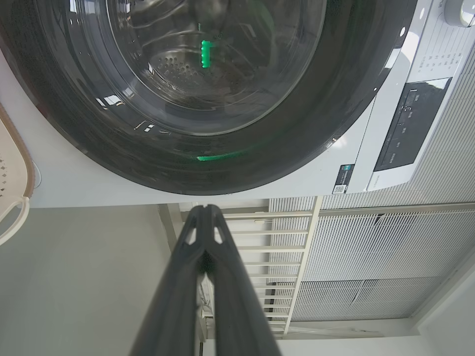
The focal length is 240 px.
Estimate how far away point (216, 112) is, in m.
0.415
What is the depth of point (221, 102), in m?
0.408
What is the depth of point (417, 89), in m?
0.424
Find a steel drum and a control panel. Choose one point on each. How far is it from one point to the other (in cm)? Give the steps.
Steel drum: at (184, 69), depth ≈ 39.1 cm
Control panel: at (412, 124), depth ≈ 46.4 cm
Offset across the image ≈ 45.7 cm
Depth offset = 46.4 - 39.1 = 7.3 cm
Total distance = sqrt(offset across the image^2 + depth offset^2) = sqrt(45.7^2 + 7.3^2) = 46.3 cm
